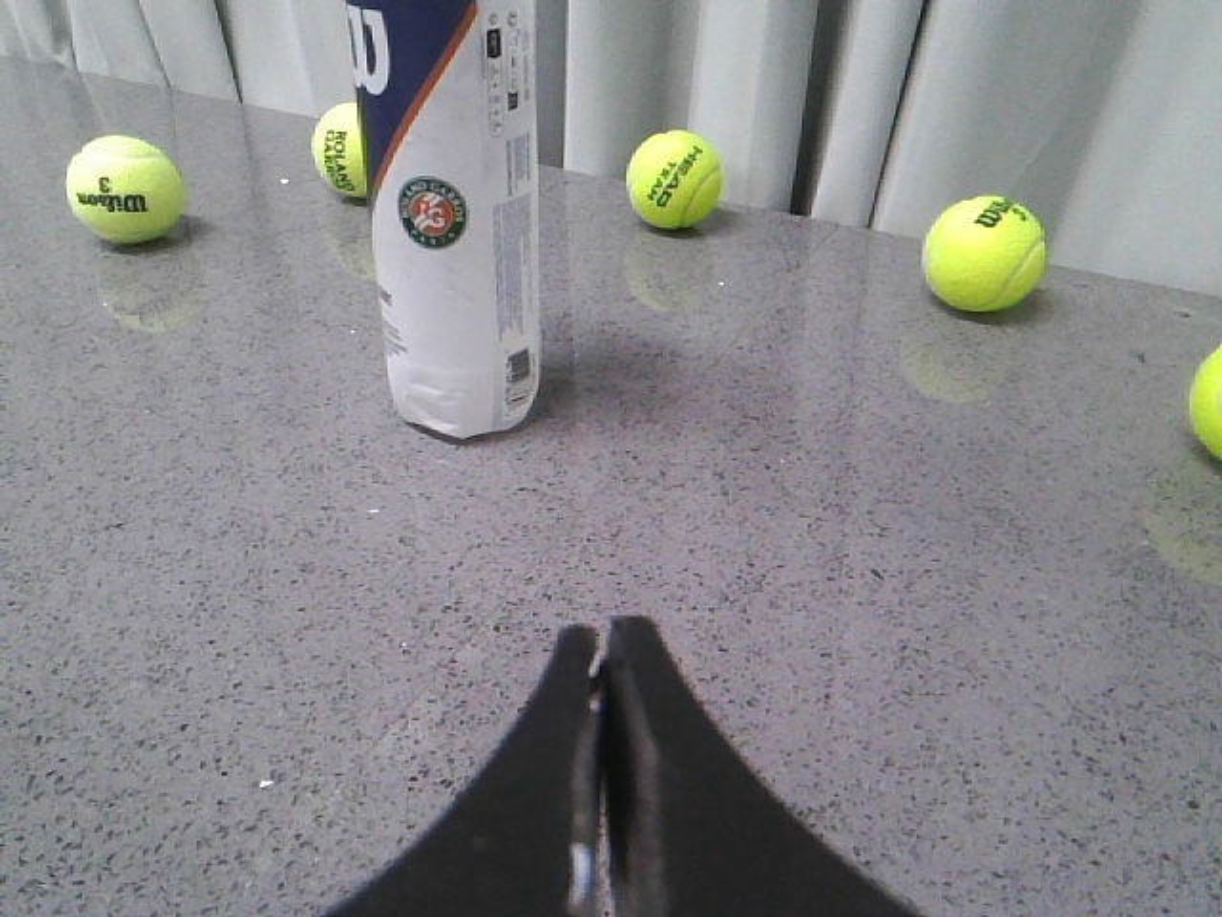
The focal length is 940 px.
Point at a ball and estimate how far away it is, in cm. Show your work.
Location: (986, 253)
Edge pixels: (984, 195), (984, 310)
Size in the image = 310 - 195 = 115 px
Actual size ≈ 6.6 cm
Depth = focal length · actual size / size in the image = 940 · 6.6 / 115 = 53.9 cm
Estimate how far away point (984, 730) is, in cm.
31.7
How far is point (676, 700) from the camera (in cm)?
9.1
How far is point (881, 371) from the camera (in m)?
0.514
